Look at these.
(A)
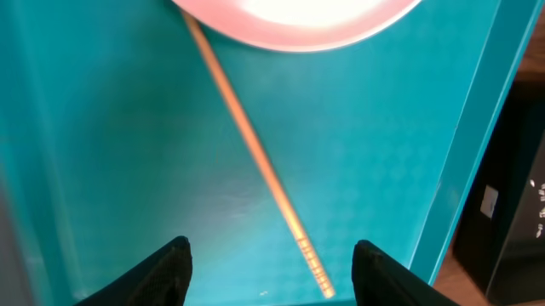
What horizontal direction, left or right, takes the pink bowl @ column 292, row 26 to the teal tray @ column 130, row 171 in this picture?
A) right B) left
B)
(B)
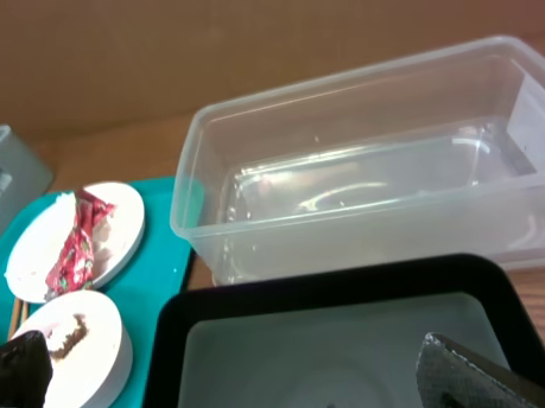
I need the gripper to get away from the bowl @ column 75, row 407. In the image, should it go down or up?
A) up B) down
A)
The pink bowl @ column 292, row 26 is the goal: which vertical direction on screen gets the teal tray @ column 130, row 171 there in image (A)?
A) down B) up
B)
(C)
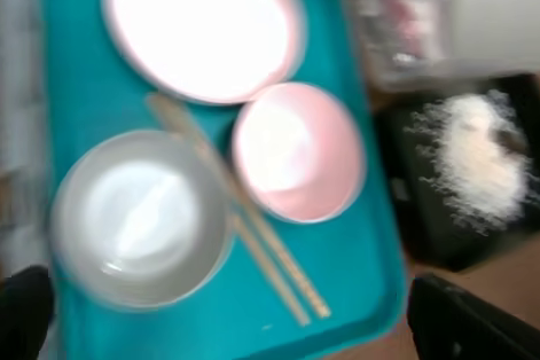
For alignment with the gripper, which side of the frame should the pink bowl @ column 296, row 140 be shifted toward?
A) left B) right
A)
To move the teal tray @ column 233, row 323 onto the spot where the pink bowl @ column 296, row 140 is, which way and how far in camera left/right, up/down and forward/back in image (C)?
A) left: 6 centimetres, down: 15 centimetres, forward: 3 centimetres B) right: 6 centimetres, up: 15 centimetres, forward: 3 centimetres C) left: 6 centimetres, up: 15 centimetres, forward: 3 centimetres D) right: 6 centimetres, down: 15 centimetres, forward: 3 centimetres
B)
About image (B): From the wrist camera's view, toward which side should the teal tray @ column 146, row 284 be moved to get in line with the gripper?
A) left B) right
B)
